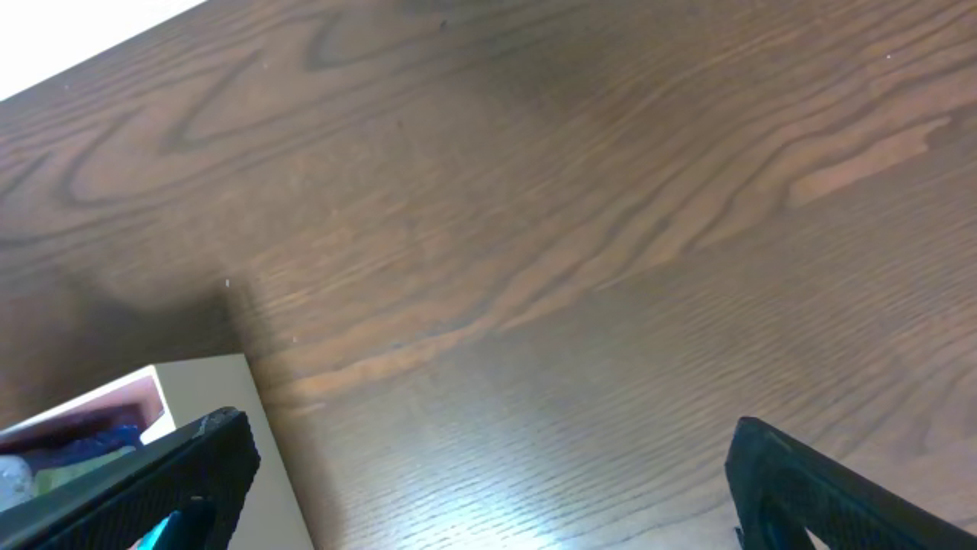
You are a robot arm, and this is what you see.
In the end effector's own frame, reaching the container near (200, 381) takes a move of 18.7 centimetres to the left, 12.8 centimetres down and 19.1 centimetres forward.
